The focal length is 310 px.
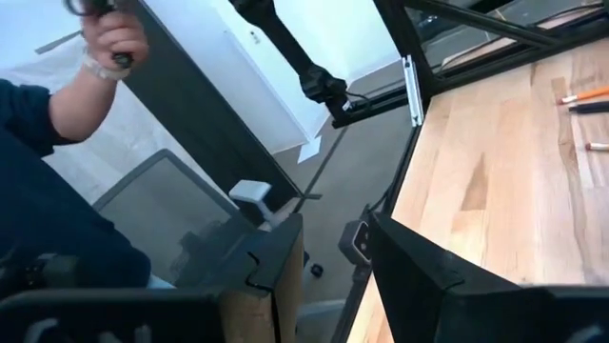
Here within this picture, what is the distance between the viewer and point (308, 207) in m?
2.34

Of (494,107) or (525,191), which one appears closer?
(525,191)

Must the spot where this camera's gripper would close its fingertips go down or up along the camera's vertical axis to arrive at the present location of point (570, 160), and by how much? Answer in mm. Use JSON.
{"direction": "up", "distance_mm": 32}

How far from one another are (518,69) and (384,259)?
2.110 ft

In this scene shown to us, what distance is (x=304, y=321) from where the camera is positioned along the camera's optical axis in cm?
151.0

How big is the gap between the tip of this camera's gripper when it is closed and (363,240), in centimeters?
32.0

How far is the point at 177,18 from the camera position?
8.680 ft

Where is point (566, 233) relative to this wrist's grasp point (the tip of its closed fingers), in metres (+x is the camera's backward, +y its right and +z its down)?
(-0.196, 0.245, 0.043)

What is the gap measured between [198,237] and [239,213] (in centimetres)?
22.6

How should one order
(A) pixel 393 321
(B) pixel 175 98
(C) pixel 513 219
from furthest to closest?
(B) pixel 175 98
(C) pixel 513 219
(A) pixel 393 321

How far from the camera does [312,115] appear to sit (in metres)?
3.34

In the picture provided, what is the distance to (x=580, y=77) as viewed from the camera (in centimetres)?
45.8

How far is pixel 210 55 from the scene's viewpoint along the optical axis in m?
2.83

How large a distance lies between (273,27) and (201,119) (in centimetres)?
159.4

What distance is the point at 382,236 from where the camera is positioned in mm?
91

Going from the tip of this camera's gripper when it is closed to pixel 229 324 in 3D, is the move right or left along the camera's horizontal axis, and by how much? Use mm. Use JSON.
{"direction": "left", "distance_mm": 20}

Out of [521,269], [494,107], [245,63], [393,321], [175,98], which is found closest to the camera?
[393,321]

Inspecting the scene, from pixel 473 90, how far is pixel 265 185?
0.86 m

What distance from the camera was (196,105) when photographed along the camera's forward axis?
209.3 cm

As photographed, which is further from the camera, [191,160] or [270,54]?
[270,54]

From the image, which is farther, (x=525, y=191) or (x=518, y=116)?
(x=518, y=116)

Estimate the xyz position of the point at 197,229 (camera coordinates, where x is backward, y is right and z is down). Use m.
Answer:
(-1.445, -0.531, 0.266)

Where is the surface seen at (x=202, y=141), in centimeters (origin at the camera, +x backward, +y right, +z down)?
(-217.7, -76.6, -21.7)

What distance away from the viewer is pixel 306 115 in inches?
129.36

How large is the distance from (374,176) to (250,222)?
0.94m

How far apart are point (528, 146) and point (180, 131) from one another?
2.08 m

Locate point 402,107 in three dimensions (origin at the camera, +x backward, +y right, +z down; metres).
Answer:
(-0.727, 0.215, -0.153)
